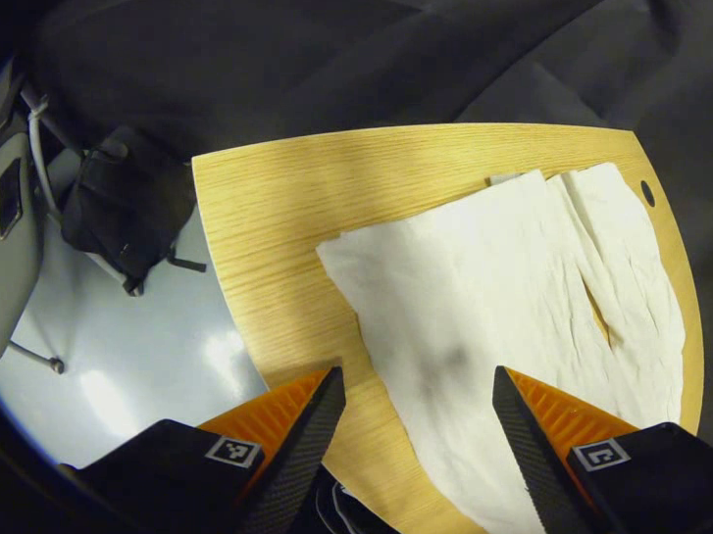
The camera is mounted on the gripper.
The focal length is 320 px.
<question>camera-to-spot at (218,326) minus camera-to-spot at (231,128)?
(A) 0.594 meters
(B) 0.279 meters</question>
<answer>(A) 0.594 meters</answer>
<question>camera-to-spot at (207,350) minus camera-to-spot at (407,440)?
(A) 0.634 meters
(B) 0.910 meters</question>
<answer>(B) 0.910 meters</answer>
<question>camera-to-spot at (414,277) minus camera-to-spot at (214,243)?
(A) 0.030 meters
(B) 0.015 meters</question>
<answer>(A) 0.030 meters</answer>
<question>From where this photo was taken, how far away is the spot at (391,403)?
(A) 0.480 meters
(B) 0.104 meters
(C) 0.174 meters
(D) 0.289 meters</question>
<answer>(C) 0.174 meters</answer>
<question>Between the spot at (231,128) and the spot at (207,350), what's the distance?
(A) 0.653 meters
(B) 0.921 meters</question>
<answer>(B) 0.921 meters</answer>
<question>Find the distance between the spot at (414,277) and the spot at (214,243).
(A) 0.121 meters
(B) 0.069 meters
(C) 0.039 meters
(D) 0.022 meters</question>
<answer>(A) 0.121 meters</answer>
